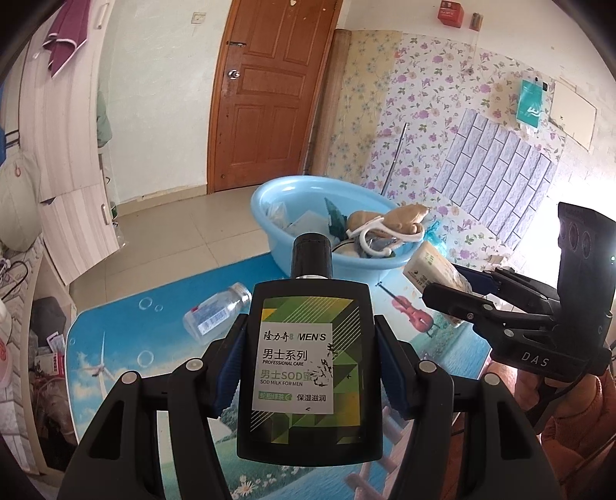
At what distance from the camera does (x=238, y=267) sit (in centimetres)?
33.4

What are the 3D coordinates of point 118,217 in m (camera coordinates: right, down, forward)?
(-1.269, -0.269, 1.182)

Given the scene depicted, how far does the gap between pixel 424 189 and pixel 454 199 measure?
21.4cm

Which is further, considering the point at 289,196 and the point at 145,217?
the point at 145,217

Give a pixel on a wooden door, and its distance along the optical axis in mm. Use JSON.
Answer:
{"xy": [270, 96], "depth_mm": 1389}

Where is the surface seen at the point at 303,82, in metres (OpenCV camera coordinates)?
(-0.040, -1.346, 1.454)

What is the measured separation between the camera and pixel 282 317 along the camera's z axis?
0.342 feet

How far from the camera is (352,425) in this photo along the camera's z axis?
0.075 metres

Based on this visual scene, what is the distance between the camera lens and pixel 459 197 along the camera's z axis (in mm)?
1181

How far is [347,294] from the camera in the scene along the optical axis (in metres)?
0.111

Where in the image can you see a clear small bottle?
(216, 315)

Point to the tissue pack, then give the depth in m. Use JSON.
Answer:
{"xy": [435, 269], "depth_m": 0.149}

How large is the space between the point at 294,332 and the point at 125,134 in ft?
5.081

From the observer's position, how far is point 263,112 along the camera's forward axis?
1.452m

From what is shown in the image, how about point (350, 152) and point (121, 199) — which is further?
point (350, 152)

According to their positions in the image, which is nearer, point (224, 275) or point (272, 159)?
point (224, 275)

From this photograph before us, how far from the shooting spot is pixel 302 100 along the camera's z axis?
1.557 metres

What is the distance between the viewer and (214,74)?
1.048 m

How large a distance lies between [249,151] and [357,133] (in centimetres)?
81.9

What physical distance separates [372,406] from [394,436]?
0.533 ft
